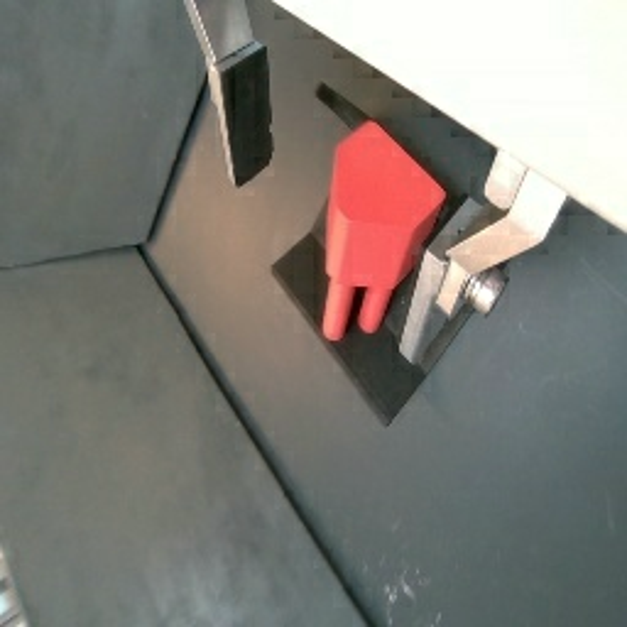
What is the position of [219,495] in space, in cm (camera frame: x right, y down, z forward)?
(-7.6, 11.9, 33.2)

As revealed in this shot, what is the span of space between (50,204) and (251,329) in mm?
233

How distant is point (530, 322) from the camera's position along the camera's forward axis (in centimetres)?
23.3

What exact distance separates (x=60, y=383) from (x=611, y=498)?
0.441 meters

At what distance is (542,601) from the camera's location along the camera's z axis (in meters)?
0.242

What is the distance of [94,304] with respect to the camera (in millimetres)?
395

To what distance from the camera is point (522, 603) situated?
249 millimetres

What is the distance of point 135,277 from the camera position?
15.98 inches

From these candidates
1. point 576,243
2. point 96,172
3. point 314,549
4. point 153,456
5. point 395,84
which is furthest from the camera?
point 96,172

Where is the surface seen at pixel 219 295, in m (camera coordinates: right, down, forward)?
(-0.084, -0.013, 0.367)

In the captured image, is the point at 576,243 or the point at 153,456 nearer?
the point at 576,243

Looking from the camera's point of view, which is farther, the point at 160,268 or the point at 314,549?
the point at 160,268

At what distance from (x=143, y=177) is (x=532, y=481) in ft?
1.253

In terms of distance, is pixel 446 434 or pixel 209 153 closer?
pixel 446 434

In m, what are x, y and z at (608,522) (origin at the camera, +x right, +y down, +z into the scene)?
(0.176, 0.091, 0.221)

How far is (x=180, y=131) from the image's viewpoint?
0.362 metres

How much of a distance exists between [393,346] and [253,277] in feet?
0.452

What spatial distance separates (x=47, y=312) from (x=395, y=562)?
14.94 inches

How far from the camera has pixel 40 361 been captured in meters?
0.374

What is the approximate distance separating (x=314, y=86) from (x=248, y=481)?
253mm

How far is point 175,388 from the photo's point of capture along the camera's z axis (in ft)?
1.197

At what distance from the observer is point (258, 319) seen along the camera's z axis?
1.130 feet

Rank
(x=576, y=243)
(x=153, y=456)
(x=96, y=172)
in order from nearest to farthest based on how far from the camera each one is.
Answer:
1. (x=576, y=243)
2. (x=153, y=456)
3. (x=96, y=172)
